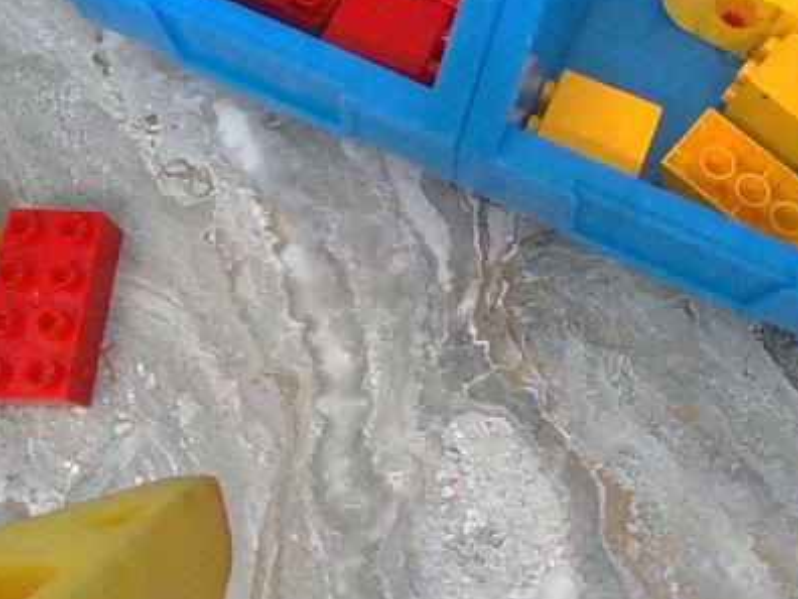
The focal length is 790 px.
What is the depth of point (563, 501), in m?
0.266
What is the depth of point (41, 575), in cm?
7.0
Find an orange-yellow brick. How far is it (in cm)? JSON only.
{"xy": [714, 166], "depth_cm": 29.6}
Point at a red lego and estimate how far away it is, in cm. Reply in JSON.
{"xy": [55, 271], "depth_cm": 25.9}
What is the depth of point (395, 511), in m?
0.260
